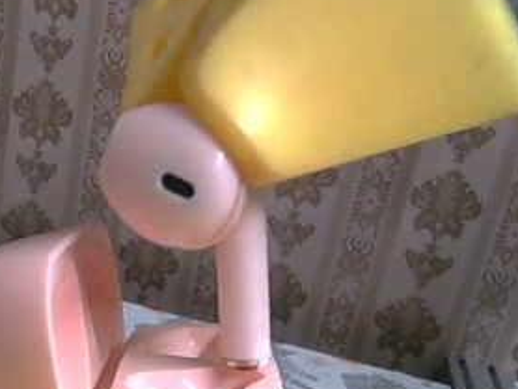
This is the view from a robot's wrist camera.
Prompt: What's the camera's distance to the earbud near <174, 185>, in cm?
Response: 7.8 cm.

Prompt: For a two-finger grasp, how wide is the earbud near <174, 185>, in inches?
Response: 0.7 in.

